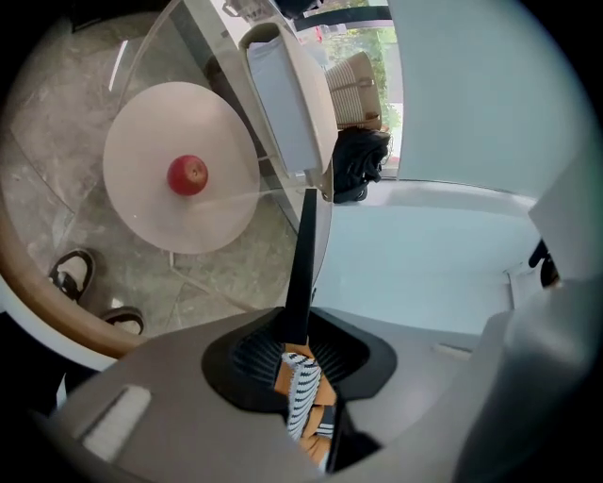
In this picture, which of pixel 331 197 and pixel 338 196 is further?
pixel 338 196

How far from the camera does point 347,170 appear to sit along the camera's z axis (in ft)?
1.838

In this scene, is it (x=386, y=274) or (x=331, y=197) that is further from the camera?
(x=386, y=274)

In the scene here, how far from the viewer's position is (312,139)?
12.1 cm

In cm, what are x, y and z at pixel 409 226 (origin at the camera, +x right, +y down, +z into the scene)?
(70.3, -7.8, 78.0)

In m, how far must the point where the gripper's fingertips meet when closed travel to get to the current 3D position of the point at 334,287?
1.530

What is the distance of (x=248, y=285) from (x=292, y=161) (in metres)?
0.710

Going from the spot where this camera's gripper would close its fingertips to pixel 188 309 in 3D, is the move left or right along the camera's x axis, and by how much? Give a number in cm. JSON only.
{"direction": "left", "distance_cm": 41.5}

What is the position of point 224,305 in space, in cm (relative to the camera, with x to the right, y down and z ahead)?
(-34.2, 30.2, 57.1)

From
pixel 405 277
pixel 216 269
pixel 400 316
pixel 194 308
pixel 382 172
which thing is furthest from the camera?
pixel 405 277

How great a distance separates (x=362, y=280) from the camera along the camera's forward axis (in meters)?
1.447

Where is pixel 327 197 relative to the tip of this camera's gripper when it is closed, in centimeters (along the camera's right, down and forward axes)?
(8.0, -18.7, 33.2)

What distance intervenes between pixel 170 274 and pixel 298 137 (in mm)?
525

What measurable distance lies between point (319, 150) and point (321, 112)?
0.222 ft

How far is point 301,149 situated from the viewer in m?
0.132

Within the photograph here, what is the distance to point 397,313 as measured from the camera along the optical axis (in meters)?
1.171

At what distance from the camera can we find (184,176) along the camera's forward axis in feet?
0.632

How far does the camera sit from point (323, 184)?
17.32 inches

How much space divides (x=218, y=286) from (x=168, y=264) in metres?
0.236

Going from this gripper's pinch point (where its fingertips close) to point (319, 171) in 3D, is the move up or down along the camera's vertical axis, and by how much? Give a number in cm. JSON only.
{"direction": "up", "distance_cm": 12.7}

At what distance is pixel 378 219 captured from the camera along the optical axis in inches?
31.66

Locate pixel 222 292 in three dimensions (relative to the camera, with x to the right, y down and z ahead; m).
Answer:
(-0.341, 0.239, 0.565)

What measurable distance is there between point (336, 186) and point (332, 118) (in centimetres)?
49.0

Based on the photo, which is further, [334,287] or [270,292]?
[334,287]

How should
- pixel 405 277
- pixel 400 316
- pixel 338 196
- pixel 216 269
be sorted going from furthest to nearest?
pixel 405 277
pixel 400 316
pixel 338 196
pixel 216 269

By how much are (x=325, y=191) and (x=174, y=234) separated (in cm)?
42.2

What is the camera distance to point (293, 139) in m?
0.126
